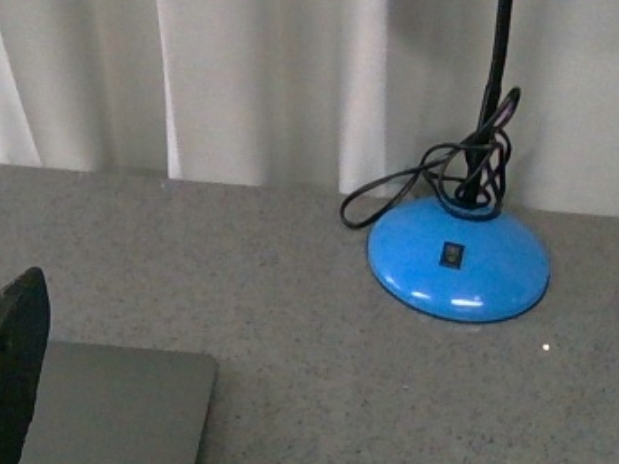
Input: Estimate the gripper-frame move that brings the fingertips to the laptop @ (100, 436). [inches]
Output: 4.3in left; 11.8in down; 7.8in forward
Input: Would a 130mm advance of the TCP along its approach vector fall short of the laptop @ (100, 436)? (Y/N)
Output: Y
